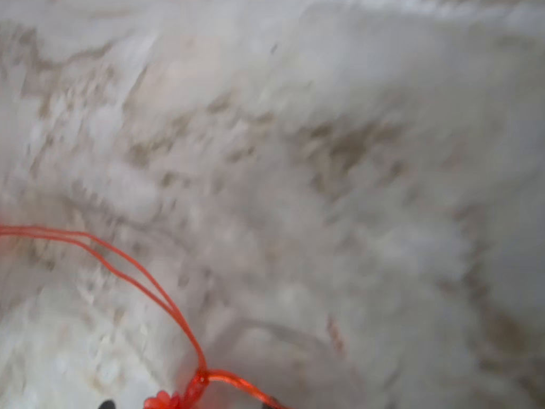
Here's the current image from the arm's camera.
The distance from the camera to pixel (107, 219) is 124 mm.
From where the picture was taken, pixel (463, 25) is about 94 mm away.
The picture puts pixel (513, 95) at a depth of 89 mm.
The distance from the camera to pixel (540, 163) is 87 mm.
